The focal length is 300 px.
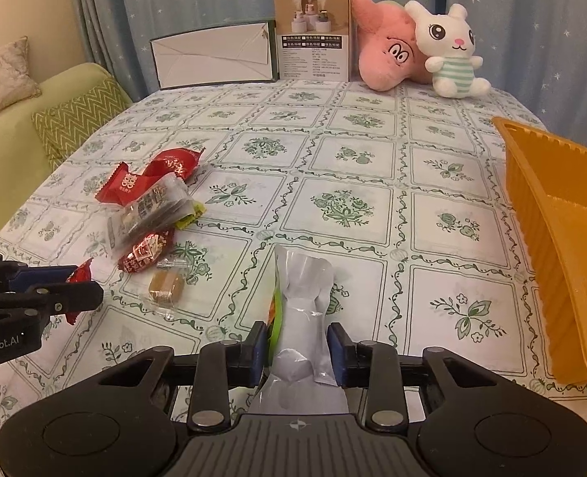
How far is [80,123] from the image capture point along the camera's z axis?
926mm

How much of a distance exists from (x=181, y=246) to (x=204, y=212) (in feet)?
0.137

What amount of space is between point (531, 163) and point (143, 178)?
15.44 inches

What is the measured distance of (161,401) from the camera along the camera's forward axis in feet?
0.213

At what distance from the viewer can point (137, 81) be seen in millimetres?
1175

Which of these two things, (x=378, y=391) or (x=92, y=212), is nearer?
(x=378, y=391)

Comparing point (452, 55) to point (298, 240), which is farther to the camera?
point (452, 55)

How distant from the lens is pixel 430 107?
0.408 metres

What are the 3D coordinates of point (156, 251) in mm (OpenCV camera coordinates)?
(-101, 9, 211)

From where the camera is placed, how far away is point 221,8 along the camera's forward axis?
2.516ft

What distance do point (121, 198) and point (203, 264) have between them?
0.125 metres

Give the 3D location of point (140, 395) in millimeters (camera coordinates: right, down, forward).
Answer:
(-36, 36, 58)

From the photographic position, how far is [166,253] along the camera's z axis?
228mm

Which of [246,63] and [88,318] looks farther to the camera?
[246,63]

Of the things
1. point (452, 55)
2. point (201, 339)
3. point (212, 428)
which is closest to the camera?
point (212, 428)

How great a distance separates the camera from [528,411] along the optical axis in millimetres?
45

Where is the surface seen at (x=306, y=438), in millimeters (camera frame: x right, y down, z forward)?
(2, 38, 50)

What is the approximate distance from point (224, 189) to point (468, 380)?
0.846 ft

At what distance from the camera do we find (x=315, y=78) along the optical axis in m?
0.522

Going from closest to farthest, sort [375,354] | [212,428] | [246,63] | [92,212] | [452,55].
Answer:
[212,428], [375,354], [92,212], [452,55], [246,63]

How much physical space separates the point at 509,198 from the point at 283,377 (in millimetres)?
276

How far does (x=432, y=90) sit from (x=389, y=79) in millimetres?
115

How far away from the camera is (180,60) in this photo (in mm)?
529
